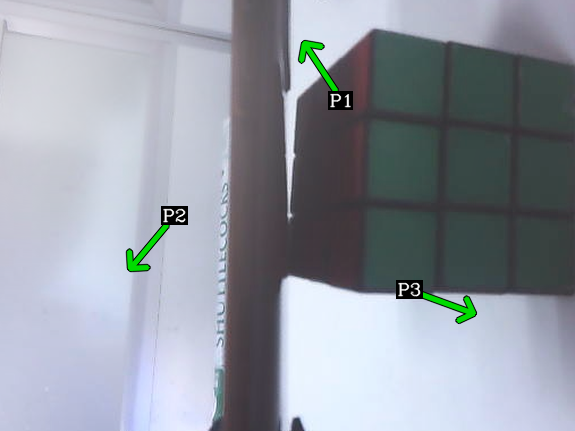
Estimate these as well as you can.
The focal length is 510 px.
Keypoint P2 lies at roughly 26.9 inches from the camera.
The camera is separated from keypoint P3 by 6.5 inches.
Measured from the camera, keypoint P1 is 14.9 inches away.
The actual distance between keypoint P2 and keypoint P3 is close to 23.0 inches.
